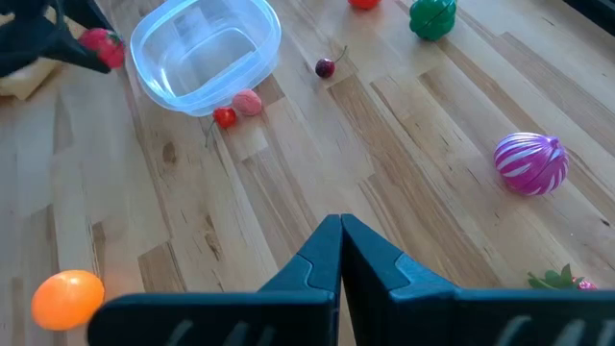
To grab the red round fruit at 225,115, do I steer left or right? Left.
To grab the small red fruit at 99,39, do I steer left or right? Left.
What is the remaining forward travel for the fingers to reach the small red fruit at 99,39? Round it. Roughly 27cm.
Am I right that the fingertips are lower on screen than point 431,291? No.
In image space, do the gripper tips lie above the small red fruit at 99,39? No.
